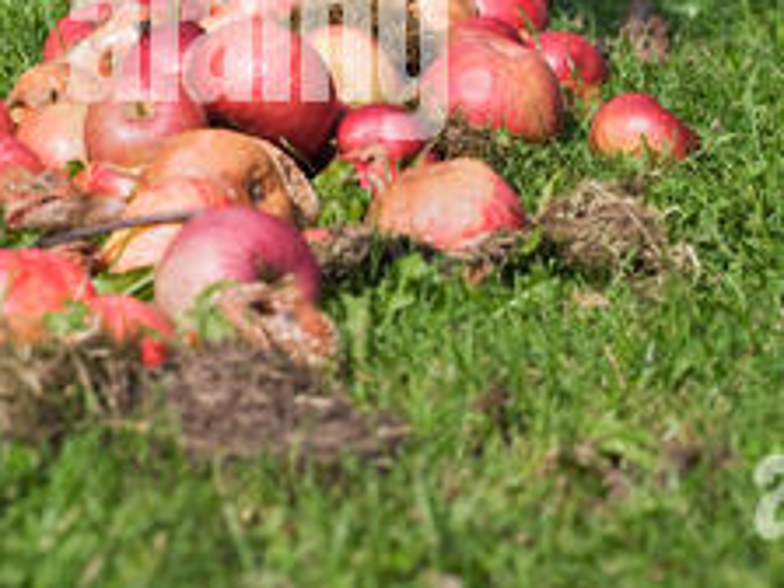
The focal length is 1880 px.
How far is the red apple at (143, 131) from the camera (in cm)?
343.6
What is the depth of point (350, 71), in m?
3.764
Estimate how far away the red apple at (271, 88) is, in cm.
353.9
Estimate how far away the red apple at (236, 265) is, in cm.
301.2
